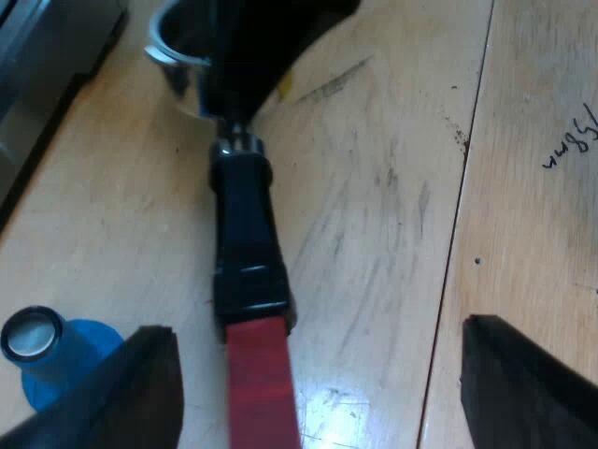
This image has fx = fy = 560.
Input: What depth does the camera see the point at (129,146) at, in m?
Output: 0.352 m
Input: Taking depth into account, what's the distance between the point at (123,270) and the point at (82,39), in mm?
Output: 145 mm
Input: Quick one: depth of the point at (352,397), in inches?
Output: 11.5 in
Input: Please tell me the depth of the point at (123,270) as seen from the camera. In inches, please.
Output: 12.4 in
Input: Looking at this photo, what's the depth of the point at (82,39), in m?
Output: 0.345 m
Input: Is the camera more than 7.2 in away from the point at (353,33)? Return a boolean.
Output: True
